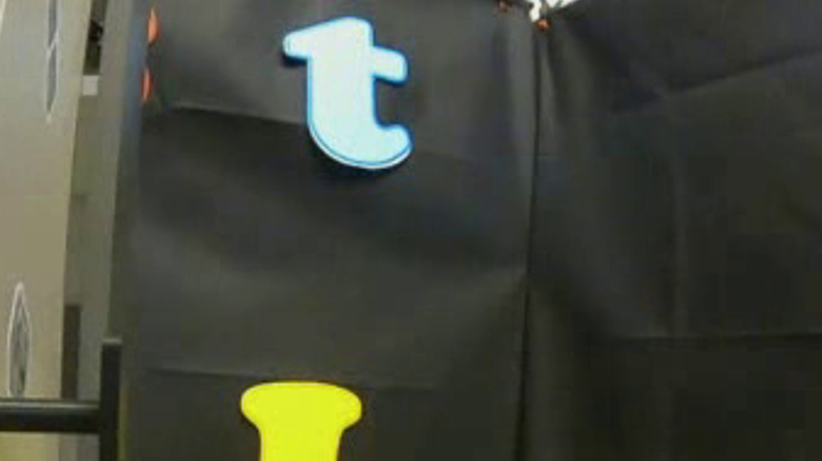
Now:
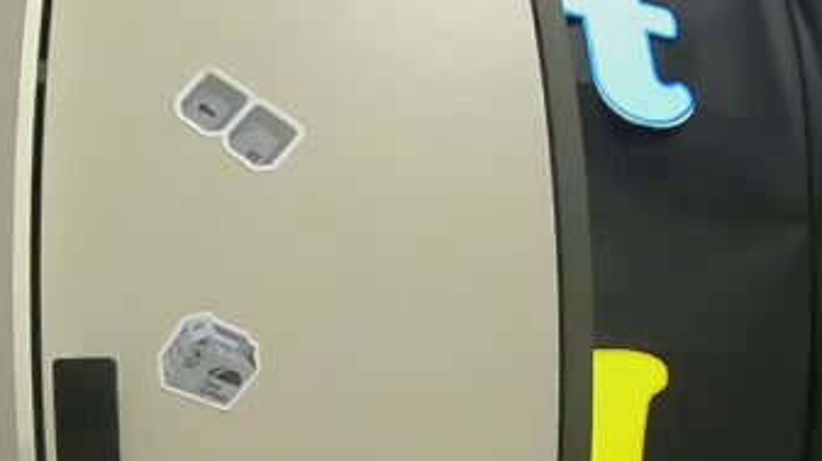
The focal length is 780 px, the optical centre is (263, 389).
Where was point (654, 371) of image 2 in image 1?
[346, 405]
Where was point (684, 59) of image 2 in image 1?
[409, 102]
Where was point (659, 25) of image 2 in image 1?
[388, 69]
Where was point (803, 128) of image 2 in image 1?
[532, 172]
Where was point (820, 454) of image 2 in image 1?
out of view
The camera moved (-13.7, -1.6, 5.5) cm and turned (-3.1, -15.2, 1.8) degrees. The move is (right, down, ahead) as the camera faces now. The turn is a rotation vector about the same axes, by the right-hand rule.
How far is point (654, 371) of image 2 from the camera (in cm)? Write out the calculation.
Match in image 1: (346, 405)
Lens distortion: too large to triangulate
Depth by eye ≈ 100.2 cm
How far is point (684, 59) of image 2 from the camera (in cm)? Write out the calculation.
Match in image 1: (409, 102)
Lens distortion: too large to triangulate
Depth by eye ≈ 98.5 cm
